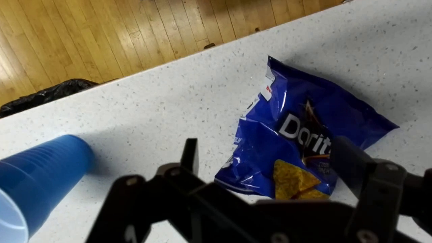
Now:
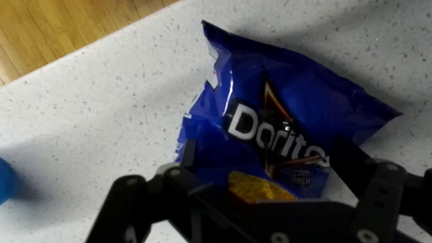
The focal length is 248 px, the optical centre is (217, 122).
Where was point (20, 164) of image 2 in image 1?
[99, 146]
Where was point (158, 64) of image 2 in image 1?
[224, 79]
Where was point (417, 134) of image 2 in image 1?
[409, 142]
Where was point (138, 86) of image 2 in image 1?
[206, 94]
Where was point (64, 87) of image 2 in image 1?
[147, 90]
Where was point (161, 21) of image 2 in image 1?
[230, 49]
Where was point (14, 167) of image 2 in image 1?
[93, 149]
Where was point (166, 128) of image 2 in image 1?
[222, 126]
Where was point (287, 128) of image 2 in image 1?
[318, 132]
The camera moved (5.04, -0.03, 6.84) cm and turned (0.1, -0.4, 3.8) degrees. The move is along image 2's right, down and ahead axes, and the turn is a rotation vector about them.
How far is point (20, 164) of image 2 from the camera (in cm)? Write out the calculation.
Match in image 1: (99, 146)
Lens distortion: small
With the camera's turn undone = (99, 146) rotated by (-0.1, 0.4, -3.8) degrees = (103, 154)
Shift in x = 103 - 20 = 83 px
Pixels from centre = 103 - 217 = -114 px
Depth = (focal length * move right - pixels from centre * move ahead) / shift = (248 * 5.04 - (-114) * 6.84) / 83 = (1249.92 - (-779.76)) / 83 = 2029.68 / 83 = 24.5 cm
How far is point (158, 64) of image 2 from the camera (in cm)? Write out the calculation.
Match in image 1: (224, 79)
Lens distortion: small
With the camera's turn undone = (224, 79) rotated by (-0.1, 0.4, -3.8) degrees = (223, 79)
Shift in x = 223 - 158 = 65 px
Pixels from centre = 223 - 217 = 6 px
Depth = (focal length * move right - pixels from centre * move ahead) / shift = (248 * 5.04 - 6 * 6.84) / 65 = (1249.92 - 41.04) / 65 = 1208.88 / 65 = 18.6 cm
